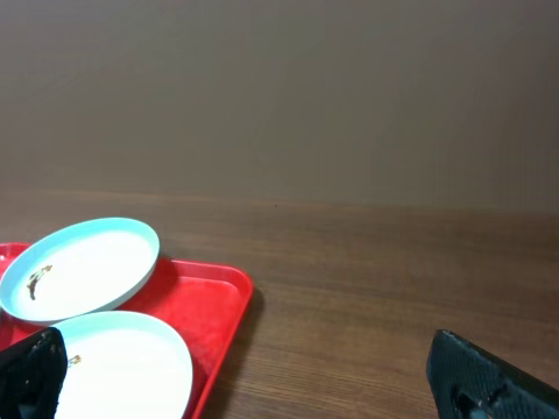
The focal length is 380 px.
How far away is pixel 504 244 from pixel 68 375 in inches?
19.88

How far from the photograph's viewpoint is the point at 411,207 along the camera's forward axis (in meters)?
0.60

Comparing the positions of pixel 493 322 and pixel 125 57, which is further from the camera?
pixel 125 57

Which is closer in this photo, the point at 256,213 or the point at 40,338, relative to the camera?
the point at 40,338

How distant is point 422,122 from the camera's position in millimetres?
550

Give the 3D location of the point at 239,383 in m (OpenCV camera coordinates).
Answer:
(-0.033, 0.143, 0.308)

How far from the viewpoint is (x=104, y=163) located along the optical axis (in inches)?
27.18

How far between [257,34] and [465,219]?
1.298 ft

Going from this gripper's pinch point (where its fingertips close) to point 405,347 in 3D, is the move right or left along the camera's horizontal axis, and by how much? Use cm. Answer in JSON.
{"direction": "right", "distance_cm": 11.9}

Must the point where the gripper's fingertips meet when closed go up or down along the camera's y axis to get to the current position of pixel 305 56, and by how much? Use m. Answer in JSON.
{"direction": "up", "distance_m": 0.253}

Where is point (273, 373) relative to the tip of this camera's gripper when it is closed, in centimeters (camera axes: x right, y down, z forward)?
(0.3, 10.3, 22.3)

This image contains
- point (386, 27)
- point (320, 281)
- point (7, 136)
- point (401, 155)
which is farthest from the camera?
point (7, 136)

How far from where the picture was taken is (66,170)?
717 millimetres

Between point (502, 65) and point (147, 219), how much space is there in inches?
21.29

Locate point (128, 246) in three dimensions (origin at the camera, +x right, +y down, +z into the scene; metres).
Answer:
(-0.194, 0.047, 0.471)

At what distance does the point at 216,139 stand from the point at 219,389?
42.0 centimetres

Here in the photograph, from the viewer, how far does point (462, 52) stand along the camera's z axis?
505 millimetres

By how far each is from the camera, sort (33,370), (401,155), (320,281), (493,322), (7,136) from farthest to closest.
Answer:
(7,136)
(401,155)
(320,281)
(493,322)
(33,370)

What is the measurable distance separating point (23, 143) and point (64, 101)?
15.1cm

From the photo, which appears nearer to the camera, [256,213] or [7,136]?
[256,213]

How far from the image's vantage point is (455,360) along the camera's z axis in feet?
0.29

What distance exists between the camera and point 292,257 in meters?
0.48

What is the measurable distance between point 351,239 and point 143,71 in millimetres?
421

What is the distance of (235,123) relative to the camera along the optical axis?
606 mm

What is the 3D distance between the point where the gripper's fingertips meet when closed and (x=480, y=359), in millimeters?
51

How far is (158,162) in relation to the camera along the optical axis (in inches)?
26.23

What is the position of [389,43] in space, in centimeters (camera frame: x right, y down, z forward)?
(14.6, -22.2, 51.5)
